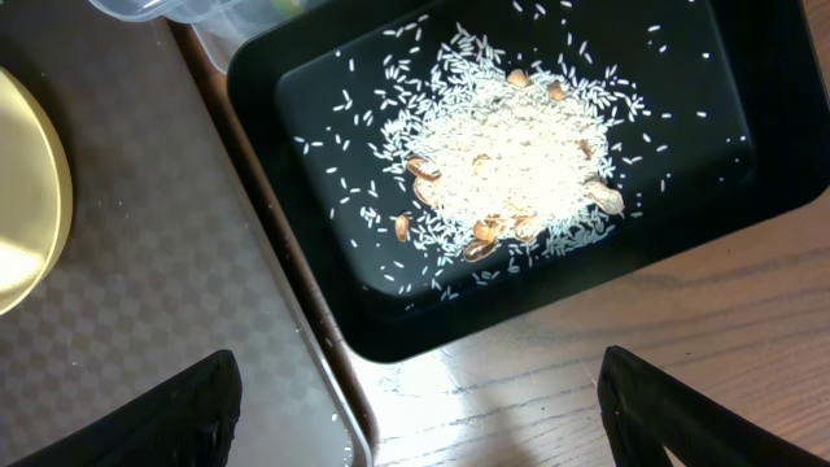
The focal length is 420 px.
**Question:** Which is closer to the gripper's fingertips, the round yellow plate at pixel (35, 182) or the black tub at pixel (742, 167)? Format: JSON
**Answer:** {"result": "black tub"}

